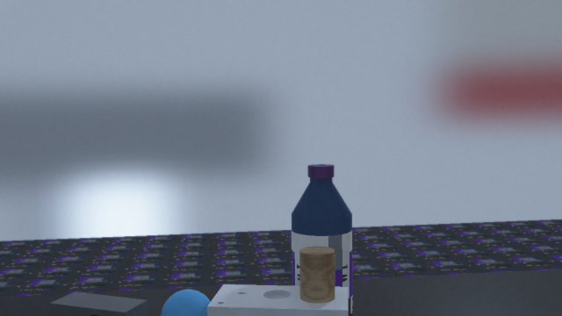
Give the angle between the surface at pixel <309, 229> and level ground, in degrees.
90 degrees
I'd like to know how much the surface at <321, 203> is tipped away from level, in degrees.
59 degrees
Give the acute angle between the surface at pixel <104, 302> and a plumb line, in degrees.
90 degrees
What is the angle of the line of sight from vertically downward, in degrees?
86 degrees
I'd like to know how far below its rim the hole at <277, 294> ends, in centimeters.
0.6 cm
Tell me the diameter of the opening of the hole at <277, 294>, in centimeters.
2.9 cm
